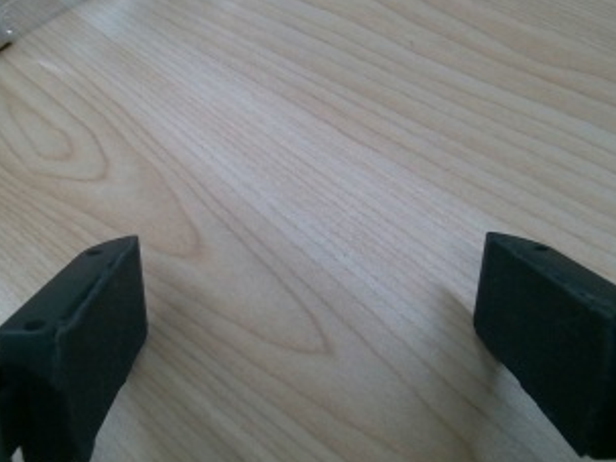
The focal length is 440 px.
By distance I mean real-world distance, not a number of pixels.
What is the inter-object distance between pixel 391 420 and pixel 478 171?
0.07m

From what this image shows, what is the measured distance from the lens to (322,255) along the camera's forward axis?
0.371 feet

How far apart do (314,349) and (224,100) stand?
8.1 centimetres

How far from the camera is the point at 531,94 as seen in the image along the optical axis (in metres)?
0.15

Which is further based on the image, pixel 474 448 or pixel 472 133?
pixel 472 133

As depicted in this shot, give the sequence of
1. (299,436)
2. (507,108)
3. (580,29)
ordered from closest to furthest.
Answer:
(299,436), (507,108), (580,29)

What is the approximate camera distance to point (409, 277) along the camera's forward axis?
0.11m

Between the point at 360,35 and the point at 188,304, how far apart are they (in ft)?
0.36

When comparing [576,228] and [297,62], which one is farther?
[297,62]

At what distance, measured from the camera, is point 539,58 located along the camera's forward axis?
15.5cm

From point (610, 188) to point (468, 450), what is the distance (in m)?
0.09

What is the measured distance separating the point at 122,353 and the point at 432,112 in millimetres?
112

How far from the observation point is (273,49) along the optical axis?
0.489 feet

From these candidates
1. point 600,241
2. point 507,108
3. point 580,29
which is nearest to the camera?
point 600,241

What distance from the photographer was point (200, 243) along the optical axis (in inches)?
4.42

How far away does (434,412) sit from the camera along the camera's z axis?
0.10 m

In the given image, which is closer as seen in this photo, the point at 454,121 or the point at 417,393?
the point at 417,393

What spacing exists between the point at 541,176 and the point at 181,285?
10.4 cm

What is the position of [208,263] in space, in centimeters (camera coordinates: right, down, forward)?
(-2.5, 0.8, 11.0)

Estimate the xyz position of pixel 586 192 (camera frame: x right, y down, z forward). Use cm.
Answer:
(7.7, -1.1, 12.8)

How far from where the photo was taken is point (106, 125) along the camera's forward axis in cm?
12.9

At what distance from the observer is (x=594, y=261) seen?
0.386ft

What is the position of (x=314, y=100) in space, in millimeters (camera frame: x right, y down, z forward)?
(2, -41, 139)
